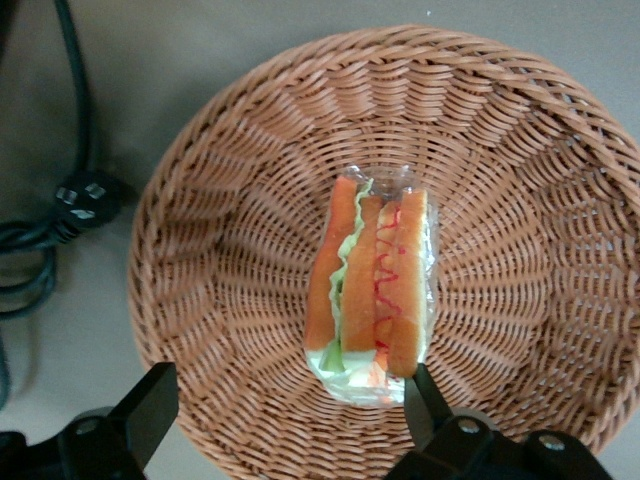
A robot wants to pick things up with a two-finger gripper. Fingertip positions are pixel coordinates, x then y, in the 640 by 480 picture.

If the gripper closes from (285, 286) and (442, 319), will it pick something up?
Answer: Yes

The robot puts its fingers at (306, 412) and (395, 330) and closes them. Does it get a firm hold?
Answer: No

